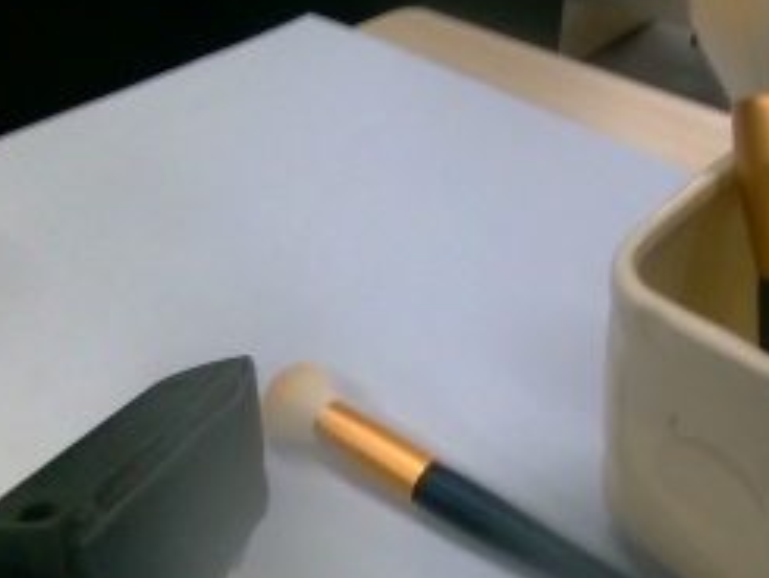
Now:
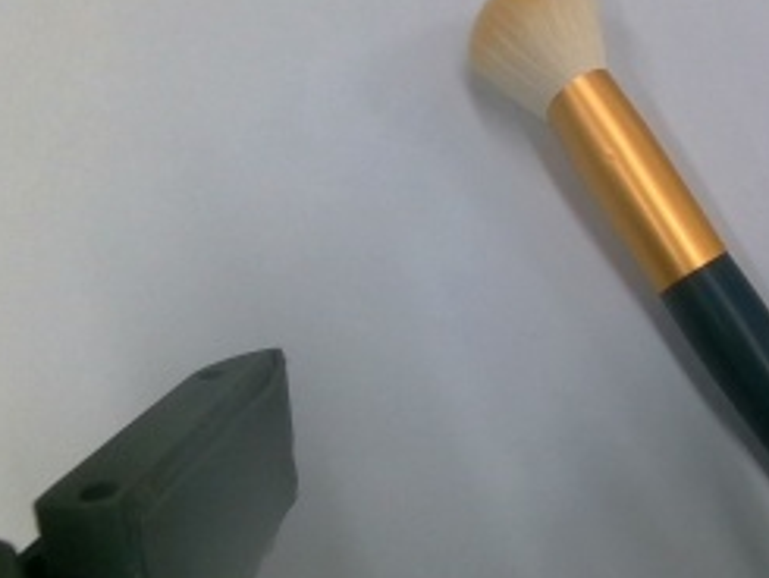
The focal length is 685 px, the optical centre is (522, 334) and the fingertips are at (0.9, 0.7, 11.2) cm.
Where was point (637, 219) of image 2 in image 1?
[380, 464]
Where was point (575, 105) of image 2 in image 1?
[324, 422]
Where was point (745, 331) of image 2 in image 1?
[462, 494]
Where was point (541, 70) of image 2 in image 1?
[301, 413]
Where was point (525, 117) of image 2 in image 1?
[306, 447]
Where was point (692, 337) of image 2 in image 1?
[438, 513]
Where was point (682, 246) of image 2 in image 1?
[409, 466]
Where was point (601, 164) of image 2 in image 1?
[350, 446]
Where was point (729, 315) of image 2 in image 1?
[449, 489]
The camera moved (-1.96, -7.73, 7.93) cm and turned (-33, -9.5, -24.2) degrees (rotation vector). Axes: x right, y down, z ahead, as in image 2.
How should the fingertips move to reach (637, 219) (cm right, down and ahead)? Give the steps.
Match in image 1: (380, 464)
Lens distortion: small
With the camera's turn undone = (380, 464) rotated by (33, 9.5, 24.2) degrees = (534, 15)
Shift in y = 15 - 219 = -204 px
Pixels from centre = 15 - 334 = -319 px
Depth = (focal length * move down - pixels from centre * move ahead) / shift = (685 * (-7.73) - (-319) * 7.93) / (-204) = (-5295.05 - (-2529.67)) / (-204) = -2765.38 / (-204) = 13.6 cm
Right of the camera = (x - centre x) * depth / focal length = (637 - 522) * 13.6 / 685 = 2.3 cm
Down from the camera = (y - centre y) * depth / focal length = (219 - 334) * 13.6 / 685 = -2.3 cm
Offset = (right, down, depth) - fingertips = (2.3, -2.3, 13.6) - (0.9, 0.7, 11.2) = (1.4, -3.0, 2.4) cm
Between the fingers? no
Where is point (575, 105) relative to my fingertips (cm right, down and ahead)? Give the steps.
Match in image 1: (324, 422)
Lens distortion: small
With the camera's turn undone = (324, 422) rotated by (33, 9.5, 24.2) degrees = (494, -57)
Shift in y = -57 - 105 = -162 px
Pixels from centre = -57 - 334 = -391 px
Depth = (focal length * move down - pixels from centre * move ahead) / shift = (685 * (-7.73) - (-391) * 7.93) / (-162) = (-5295.05 - (-3100.63)) / (-162) = -2194.42 / (-162) = 13.5 cm
Right of the camera = (x - centre x) * depth / focal length = (575 - 522) * 13.5 / 685 = 1.0 cm
Down from the camera = (y - centre y) * depth / focal length = (105 - 334) * 13.5 / 685 = -4.5 cm
Offset = (right, down, depth) - fingertips = (1.0, -4.5, 13.5) - (0.9, 0.7, 11.2) = (0.1, -5.2, 2.3) cm
Between the fingers? no
